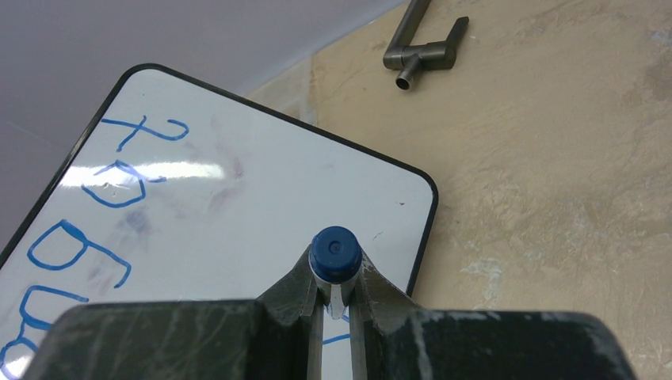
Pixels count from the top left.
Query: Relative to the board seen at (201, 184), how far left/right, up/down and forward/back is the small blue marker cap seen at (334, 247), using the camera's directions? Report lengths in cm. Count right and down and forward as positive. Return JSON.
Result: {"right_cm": 12.5, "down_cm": 2.5, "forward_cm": -21.1}
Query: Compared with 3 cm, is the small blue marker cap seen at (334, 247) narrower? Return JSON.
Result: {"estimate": true}
